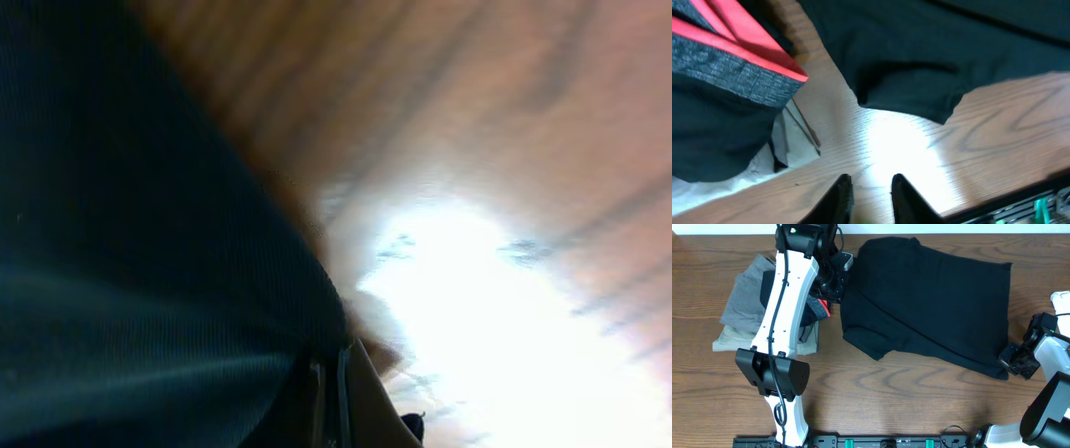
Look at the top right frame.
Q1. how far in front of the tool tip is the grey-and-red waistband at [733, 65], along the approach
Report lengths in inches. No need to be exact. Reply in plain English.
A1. 5 inches or so.

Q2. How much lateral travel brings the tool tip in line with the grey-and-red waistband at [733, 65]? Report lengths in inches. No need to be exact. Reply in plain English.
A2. It comes to 5 inches to the left.

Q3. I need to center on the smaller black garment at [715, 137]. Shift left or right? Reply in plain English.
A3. Hmm, left.

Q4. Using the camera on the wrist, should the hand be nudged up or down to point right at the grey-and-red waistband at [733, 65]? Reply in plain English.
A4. Head up to aim at the grey-and-red waistband at [733, 65].

